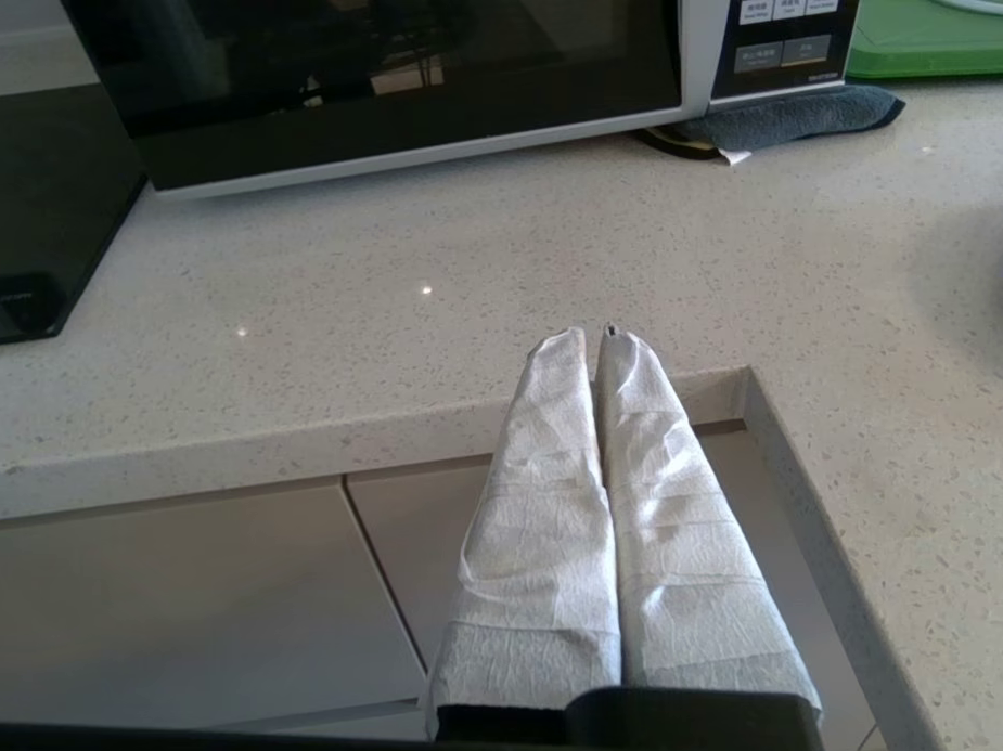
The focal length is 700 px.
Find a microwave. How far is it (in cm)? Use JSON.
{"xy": [273, 93], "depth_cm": 42.9}
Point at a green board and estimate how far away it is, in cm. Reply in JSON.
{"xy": [920, 39], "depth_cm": 55.0}
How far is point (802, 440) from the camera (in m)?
0.299
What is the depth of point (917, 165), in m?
0.436
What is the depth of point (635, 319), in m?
0.364
